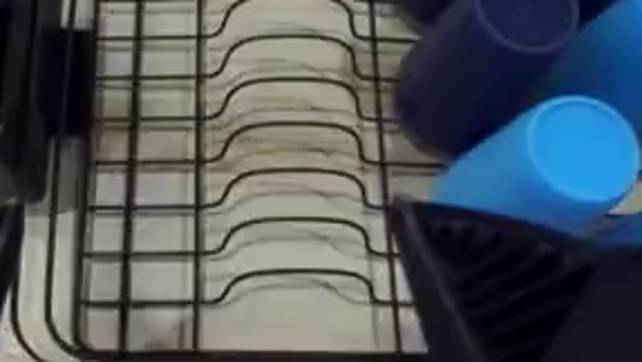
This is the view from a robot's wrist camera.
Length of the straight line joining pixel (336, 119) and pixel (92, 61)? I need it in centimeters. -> 15.3 centimeters
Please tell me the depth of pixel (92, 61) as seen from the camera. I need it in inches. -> 18.7 inches
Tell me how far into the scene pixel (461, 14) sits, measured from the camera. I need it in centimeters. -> 41.6 centimeters
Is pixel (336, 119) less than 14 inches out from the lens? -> No
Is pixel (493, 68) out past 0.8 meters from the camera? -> No
